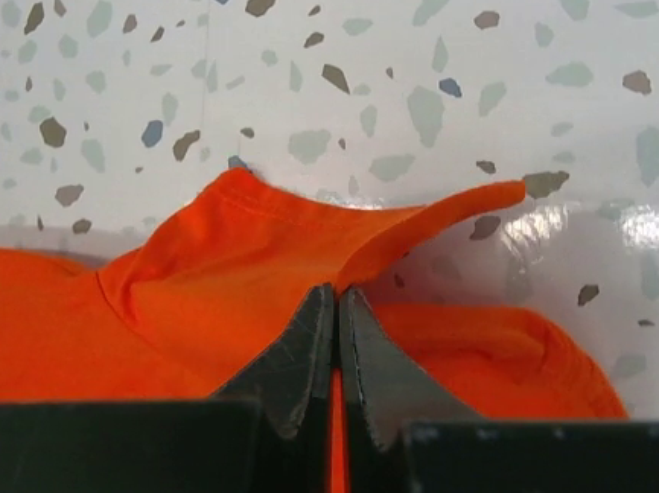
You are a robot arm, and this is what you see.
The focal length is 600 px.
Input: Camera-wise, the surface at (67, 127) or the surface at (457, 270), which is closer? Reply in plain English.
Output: Of the surface at (67, 127) and the surface at (457, 270), the camera is closer to the surface at (457, 270).
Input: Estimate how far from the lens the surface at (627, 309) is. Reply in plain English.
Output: The surface at (627, 309) sits 23.0cm from the camera.
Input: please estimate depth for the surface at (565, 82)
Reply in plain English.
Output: The surface at (565, 82) lies at roughly 23.8cm from the camera.
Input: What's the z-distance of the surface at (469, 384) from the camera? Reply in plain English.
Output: Seen from the camera, the surface at (469, 384) lies at a depth of 24.7cm.
